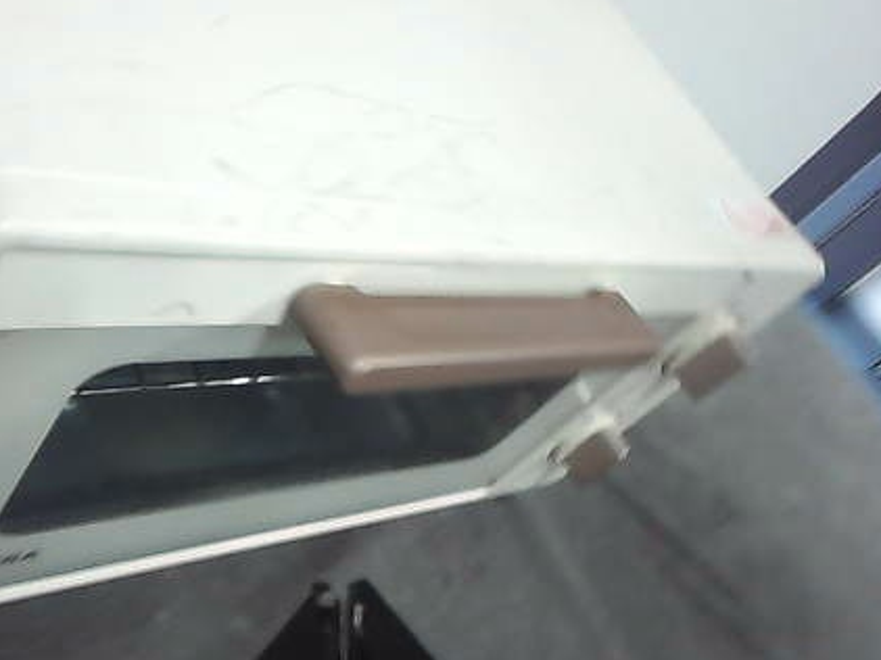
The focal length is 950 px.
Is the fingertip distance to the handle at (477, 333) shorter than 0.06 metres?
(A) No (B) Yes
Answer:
A
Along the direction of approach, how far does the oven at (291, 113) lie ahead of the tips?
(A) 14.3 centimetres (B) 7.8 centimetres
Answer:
A
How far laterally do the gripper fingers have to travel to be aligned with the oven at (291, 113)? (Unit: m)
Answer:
0.015 metres left
